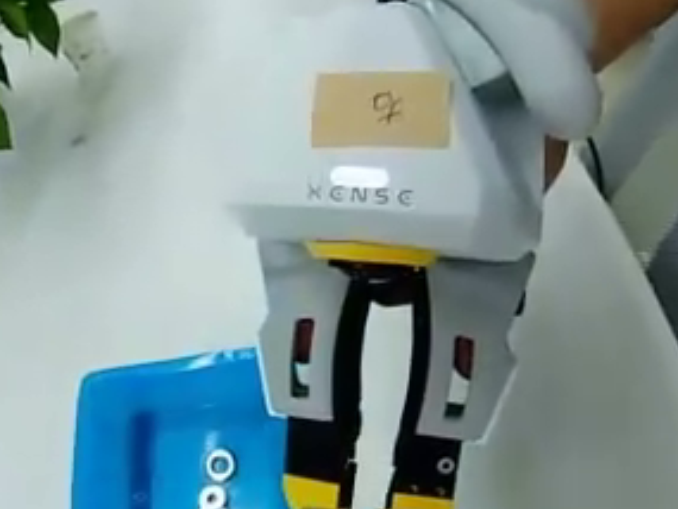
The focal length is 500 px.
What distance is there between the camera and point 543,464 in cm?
24.5

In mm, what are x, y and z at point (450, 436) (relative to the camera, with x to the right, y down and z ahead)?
(36, 59, 154)

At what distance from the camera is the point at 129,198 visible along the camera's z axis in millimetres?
433

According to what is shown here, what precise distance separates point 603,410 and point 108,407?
295 millimetres

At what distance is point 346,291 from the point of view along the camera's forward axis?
15.8cm

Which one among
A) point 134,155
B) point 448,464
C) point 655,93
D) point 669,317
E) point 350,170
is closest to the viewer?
point 350,170

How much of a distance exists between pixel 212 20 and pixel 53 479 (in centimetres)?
61.5

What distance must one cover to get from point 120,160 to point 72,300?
168 millimetres

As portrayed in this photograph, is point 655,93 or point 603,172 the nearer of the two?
point 655,93

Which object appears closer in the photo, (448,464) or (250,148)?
(250,148)

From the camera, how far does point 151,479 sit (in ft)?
0.88

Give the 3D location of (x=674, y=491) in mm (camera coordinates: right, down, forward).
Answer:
(191, 133, 216)

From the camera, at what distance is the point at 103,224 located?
418mm

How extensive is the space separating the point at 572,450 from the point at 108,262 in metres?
0.37

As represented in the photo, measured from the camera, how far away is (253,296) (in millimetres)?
345

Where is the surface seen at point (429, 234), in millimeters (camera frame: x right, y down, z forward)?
(16, -4, 90)

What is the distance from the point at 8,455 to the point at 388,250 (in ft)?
1.14

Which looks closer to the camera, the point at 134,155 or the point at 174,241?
the point at 174,241

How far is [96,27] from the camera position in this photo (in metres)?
0.58

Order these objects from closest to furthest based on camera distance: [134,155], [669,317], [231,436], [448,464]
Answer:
1. [448,464]
2. [231,436]
3. [669,317]
4. [134,155]

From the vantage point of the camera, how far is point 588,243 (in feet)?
1.08

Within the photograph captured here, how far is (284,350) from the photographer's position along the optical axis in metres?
0.17

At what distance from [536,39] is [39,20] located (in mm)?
536
